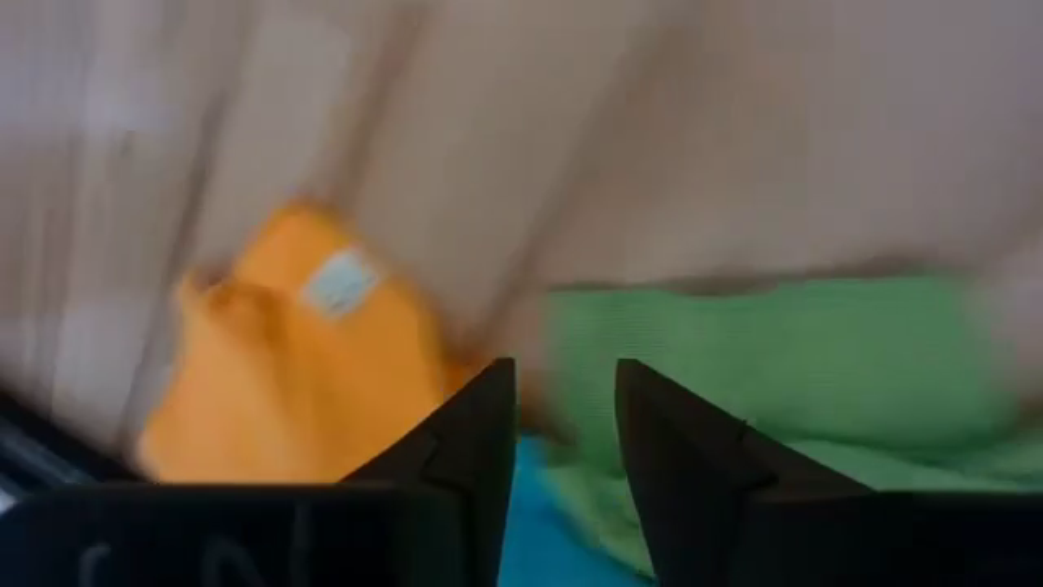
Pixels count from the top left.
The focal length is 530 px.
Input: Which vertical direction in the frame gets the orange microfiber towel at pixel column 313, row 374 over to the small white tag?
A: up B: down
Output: A: up
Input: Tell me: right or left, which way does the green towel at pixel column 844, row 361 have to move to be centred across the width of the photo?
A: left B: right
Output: A: left
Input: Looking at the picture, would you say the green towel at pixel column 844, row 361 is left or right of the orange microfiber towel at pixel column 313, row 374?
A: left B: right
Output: B: right
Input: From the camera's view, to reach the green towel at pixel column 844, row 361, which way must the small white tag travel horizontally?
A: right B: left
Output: A: right
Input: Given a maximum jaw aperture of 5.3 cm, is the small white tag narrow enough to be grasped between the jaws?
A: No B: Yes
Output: B: Yes
